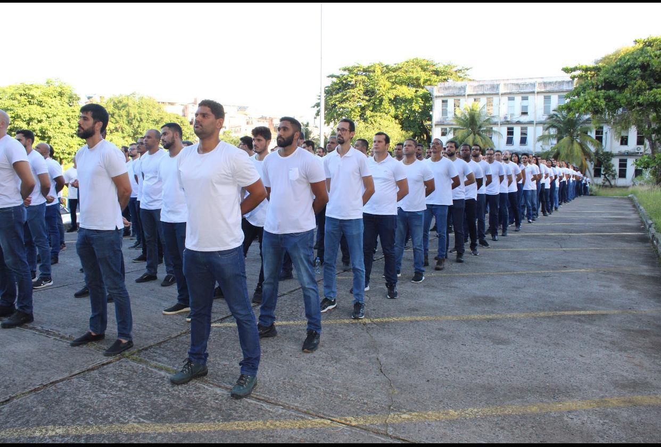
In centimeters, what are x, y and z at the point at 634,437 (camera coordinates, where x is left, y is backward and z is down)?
(-193, -317, 136)

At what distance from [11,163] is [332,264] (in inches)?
138

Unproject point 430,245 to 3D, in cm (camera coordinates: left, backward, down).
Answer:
(-222, -1108, 48)

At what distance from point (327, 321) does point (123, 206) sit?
2.42 metres

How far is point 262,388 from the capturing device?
3.80 m

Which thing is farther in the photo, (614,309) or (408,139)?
(408,139)

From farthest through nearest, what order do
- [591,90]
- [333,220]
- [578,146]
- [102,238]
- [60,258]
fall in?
[578,146]
[591,90]
[60,258]
[333,220]
[102,238]

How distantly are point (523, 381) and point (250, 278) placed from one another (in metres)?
4.59

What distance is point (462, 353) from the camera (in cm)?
458

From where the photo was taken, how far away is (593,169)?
160 feet

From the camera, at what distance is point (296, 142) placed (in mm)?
4828

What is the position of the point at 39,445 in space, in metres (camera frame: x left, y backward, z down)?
(1.77, -3.04, 1.35)

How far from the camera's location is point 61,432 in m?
3.17

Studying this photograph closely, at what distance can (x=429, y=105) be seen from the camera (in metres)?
55.2

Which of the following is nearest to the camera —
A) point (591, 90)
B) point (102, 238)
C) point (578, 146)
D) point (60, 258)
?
point (102, 238)

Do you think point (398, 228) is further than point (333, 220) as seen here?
Yes

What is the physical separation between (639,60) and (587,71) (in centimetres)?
880

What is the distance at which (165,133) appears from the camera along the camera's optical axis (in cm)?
630

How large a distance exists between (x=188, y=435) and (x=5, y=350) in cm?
242

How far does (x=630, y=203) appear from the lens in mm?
26297

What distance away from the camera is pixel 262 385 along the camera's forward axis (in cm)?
386

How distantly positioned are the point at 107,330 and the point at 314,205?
2467mm

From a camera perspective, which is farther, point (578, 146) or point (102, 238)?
point (578, 146)
